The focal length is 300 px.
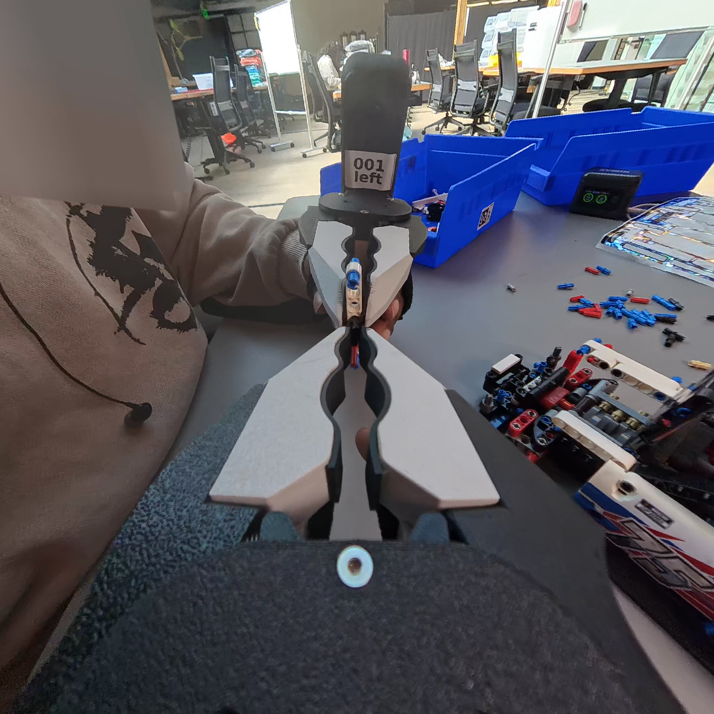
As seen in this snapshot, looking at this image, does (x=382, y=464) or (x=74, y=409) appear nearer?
(x=382, y=464)

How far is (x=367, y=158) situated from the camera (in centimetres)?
22.9

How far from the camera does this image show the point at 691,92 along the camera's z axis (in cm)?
265.8

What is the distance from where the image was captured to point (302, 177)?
337.4cm

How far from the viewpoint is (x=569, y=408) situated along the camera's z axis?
0.665 ft

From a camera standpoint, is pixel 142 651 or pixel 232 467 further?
pixel 232 467

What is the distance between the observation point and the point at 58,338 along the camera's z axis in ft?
0.601

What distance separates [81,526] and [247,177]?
426.3 centimetres

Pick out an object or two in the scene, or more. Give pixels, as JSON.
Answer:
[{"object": "car", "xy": [579, 409]}]

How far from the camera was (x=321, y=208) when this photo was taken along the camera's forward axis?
225mm

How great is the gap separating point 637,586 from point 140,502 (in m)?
0.221

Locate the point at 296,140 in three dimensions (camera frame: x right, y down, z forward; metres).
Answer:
(-0.929, -3.323, 4.603)

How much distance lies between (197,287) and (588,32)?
3.148 metres

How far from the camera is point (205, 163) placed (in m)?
3.816

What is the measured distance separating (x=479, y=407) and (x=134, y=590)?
0.210m

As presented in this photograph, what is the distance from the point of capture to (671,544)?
5.29 inches

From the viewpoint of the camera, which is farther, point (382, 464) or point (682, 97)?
point (682, 97)

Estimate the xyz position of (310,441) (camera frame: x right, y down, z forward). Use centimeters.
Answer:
(-1.2, 2.1, 7.6)
